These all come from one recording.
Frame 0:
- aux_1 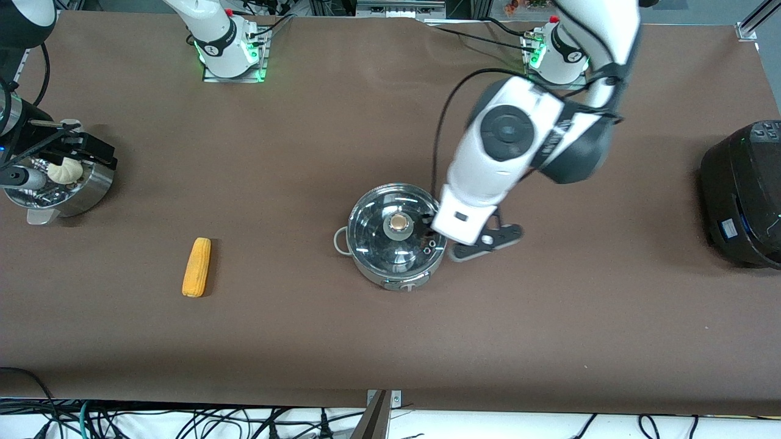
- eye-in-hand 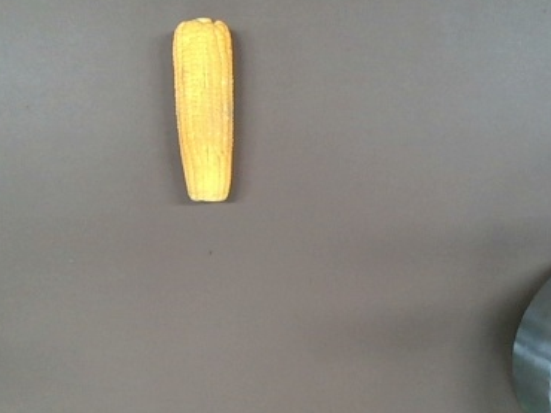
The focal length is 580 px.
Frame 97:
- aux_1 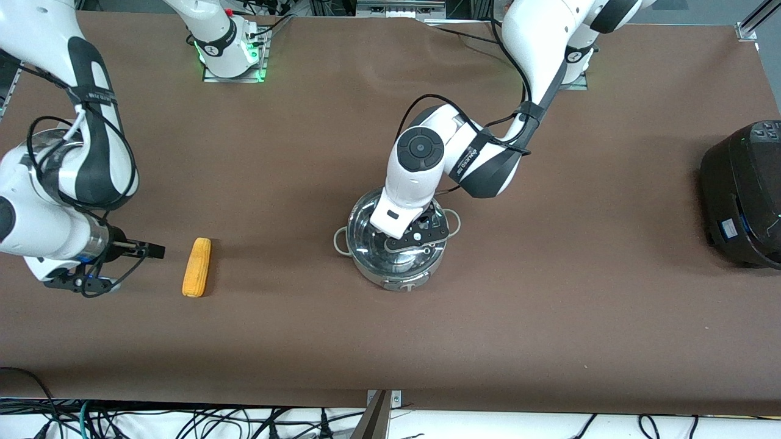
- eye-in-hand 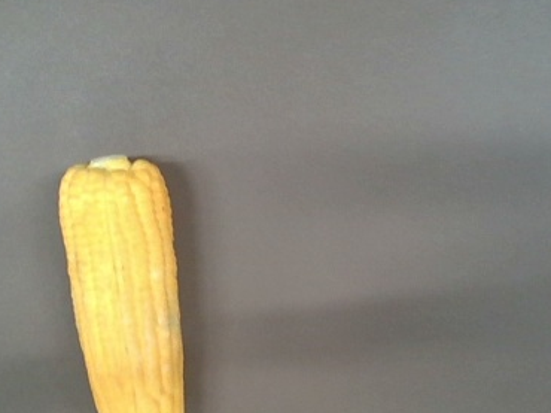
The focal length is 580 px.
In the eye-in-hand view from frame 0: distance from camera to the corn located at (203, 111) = 19.4 inches.
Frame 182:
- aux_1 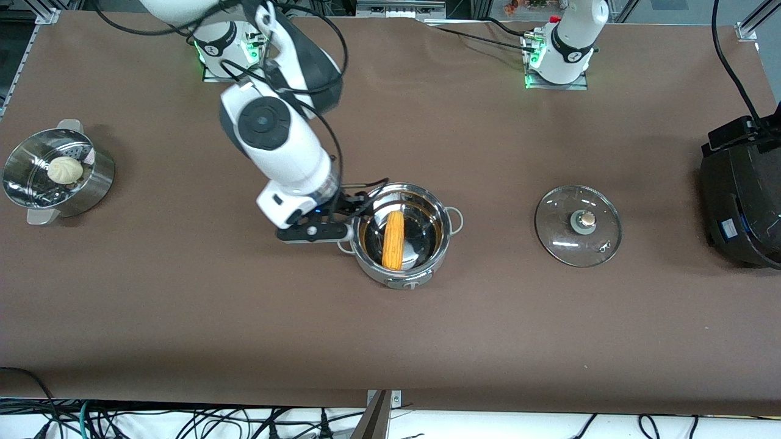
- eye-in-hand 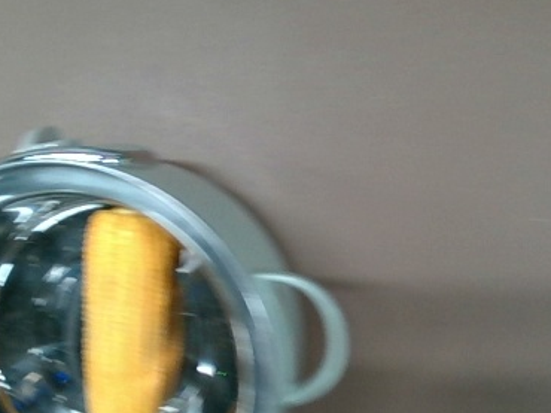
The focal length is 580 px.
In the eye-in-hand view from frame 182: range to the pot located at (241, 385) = 11.3 inches.
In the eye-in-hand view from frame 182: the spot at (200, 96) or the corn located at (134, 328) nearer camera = The corn located at (134, 328).
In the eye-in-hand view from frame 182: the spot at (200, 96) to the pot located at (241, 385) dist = 8.6 inches.
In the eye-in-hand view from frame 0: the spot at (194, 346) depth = 22.2 inches.
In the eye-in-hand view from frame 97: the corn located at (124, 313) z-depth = 10.0 inches.
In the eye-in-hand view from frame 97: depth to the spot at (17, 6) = 10.8 inches.
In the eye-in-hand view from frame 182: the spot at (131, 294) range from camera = 13.5 inches.
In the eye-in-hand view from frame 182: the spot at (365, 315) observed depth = 16.1 inches.
